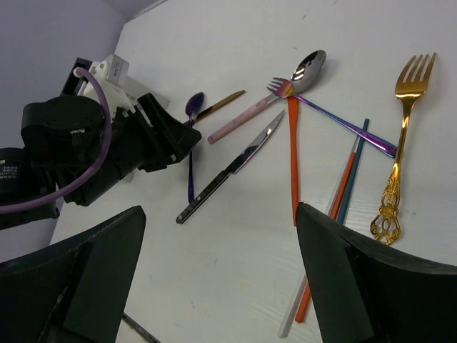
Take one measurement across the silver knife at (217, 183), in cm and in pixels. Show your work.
Physical size ≈ 21.7 cm
Edge pixels: (178, 223), (280, 121)
Size in pixels = √((280 − 178)² + (223 − 121)²) = 144 px
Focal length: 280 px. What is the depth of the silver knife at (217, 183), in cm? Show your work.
Distance = focal length × physical size / size in pixels = 280 × 21.7 / 144 = 42.2 cm
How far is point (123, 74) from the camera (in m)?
0.356
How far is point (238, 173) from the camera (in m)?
0.399
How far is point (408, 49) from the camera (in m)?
0.296
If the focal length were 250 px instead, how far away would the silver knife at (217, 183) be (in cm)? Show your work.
Distance = focal length × physical size / size in pixels = 250 × 21.7 / 144 = 37.7 cm
